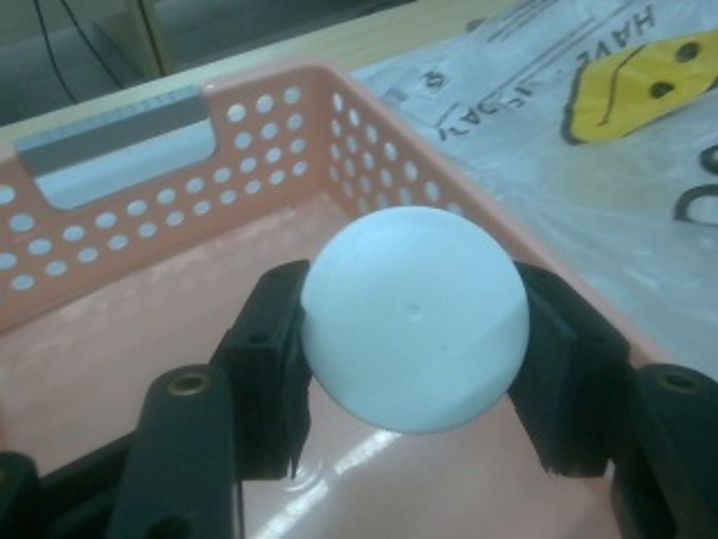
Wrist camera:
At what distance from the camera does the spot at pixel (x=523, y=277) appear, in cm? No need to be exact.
around 9 cm
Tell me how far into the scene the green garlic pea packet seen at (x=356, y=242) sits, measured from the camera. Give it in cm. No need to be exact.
No green garlic pea packet in view, so I can't say.
